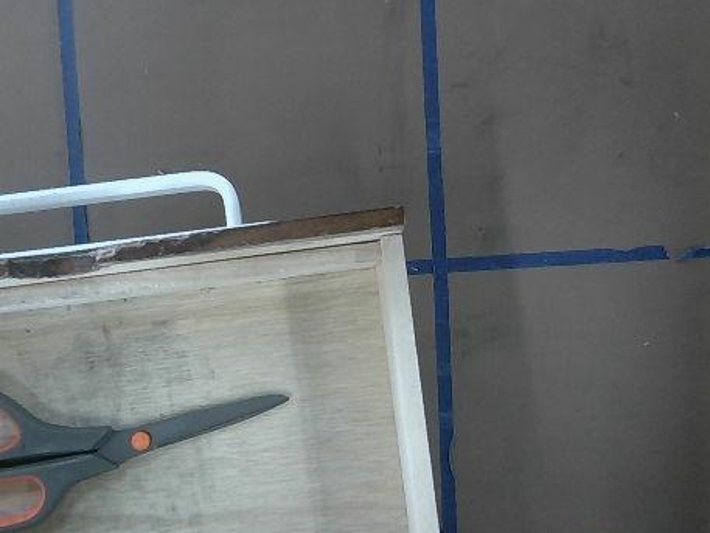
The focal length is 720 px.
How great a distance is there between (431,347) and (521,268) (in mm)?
82

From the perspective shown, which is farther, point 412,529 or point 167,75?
point 167,75

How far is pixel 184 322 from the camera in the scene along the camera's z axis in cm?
37.9

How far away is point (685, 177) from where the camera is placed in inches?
19.80

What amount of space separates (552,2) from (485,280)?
0.190 meters

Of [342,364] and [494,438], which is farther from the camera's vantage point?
[494,438]

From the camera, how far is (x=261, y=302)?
15.00 inches

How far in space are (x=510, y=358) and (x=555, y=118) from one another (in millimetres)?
165

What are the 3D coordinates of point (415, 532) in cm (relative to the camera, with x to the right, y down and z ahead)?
(3.0, 13.0, 35.1)

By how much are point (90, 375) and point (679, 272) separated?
0.389 m

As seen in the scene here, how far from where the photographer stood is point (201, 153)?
48.6 cm

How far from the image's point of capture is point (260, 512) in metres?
0.372

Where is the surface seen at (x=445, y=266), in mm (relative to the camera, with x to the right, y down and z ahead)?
(61, 0, 497)

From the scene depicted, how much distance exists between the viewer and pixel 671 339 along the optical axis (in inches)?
19.96

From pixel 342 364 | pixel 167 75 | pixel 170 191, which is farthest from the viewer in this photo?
pixel 167 75

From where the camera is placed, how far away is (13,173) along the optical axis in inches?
18.88

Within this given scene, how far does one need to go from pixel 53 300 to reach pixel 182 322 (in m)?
0.067

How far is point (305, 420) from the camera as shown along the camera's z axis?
1.236 feet

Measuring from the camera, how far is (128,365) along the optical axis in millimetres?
377

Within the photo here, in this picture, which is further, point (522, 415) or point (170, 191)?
point (522, 415)

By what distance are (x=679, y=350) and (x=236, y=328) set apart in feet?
1.031

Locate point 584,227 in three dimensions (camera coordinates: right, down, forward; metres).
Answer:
(0.156, -0.026, 0.501)

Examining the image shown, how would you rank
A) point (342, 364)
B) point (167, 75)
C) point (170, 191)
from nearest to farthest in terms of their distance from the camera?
point (170, 191) → point (342, 364) → point (167, 75)
